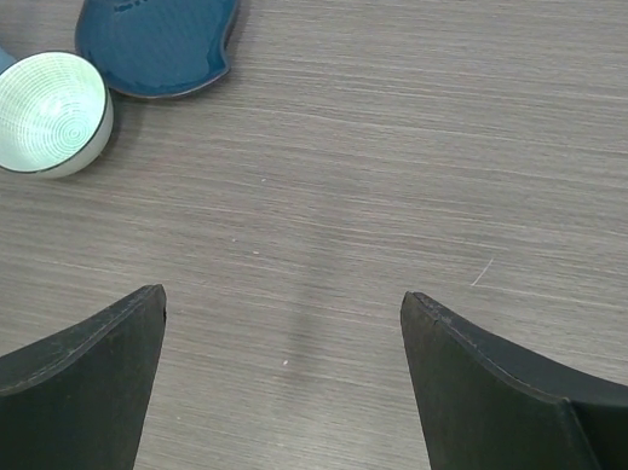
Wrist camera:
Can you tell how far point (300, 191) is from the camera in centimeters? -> 39.9 cm
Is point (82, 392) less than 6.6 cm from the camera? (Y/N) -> N
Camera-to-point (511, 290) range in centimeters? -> 36.4 cm
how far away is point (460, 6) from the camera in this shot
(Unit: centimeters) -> 44.4 cm
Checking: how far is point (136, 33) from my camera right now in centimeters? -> 44.0 cm
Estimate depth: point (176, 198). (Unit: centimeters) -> 40.5 cm
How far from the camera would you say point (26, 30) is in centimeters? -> 47.0 cm
